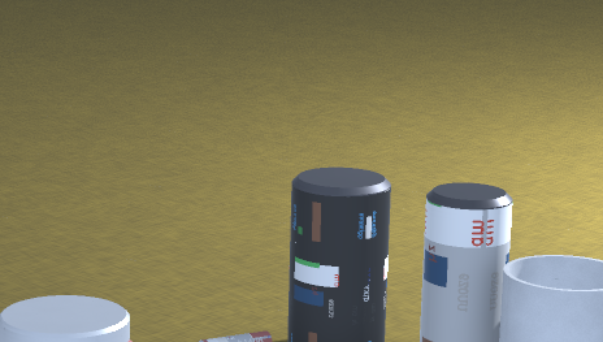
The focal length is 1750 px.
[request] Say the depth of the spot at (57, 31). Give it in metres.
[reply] 2.52
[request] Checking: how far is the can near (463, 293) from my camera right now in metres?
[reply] 1.08
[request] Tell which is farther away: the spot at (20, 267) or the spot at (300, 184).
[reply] spot at (20, 267)
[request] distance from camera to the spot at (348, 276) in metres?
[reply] 1.15
